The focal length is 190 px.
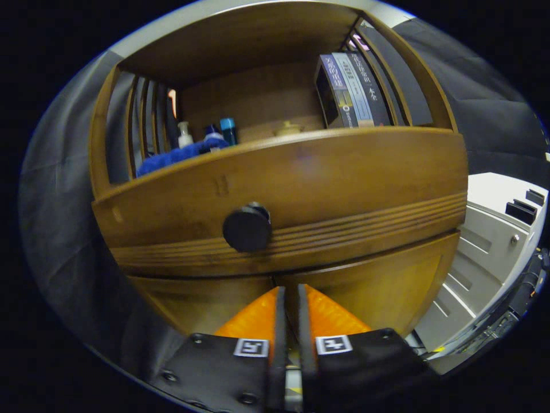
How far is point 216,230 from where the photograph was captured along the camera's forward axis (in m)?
0.189

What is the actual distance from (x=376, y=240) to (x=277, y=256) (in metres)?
0.111

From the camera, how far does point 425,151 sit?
14.3cm

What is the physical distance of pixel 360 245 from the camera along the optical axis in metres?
0.183

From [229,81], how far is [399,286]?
2.570ft

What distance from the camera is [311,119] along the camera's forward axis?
0.520 meters

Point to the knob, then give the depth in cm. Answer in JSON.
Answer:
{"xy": [247, 227], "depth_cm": 14.9}

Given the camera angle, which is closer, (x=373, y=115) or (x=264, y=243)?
(x=264, y=243)

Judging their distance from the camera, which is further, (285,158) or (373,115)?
(373,115)

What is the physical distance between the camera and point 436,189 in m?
0.155

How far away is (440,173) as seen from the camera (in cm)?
14.8

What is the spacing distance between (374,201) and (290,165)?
9.1cm

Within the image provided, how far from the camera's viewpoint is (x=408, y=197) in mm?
161

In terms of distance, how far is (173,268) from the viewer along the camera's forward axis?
0.697 ft

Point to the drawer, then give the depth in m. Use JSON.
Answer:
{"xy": [284, 189], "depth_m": 0.170}

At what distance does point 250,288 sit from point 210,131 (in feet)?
1.678

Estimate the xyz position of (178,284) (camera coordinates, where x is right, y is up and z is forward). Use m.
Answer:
(-0.137, -0.122, 0.216)

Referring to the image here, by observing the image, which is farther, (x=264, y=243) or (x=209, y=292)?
(x=209, y=292)

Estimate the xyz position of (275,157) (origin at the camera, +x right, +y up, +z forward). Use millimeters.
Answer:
(0, 50, 162)
